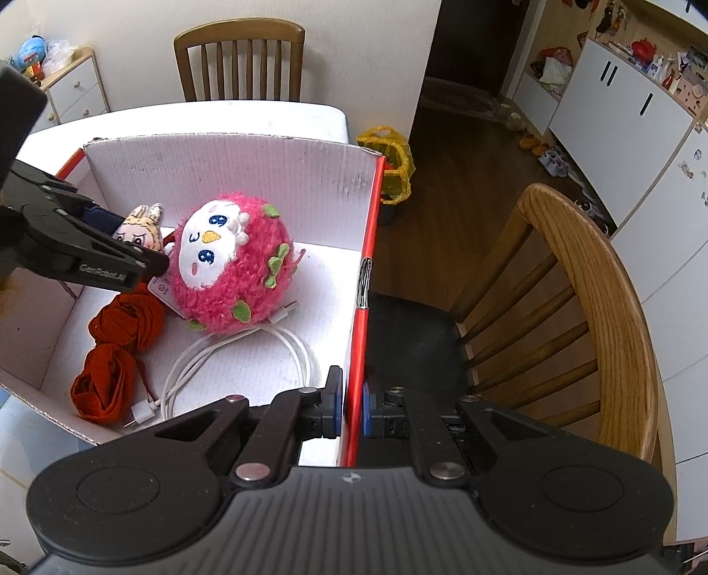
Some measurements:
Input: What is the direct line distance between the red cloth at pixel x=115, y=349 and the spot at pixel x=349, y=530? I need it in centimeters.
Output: Approximately 22.1 cm
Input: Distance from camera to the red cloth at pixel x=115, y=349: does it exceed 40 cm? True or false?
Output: False
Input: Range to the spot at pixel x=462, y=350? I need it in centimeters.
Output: Approximately 62.2 cm
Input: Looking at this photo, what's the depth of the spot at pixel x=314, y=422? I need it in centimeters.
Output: Approximately 8.7 cm
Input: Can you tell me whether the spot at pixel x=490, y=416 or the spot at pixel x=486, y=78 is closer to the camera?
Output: The spot at pixel x=490, y=416
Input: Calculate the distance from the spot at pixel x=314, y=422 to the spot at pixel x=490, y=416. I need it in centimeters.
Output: Approximately 4.8 cm
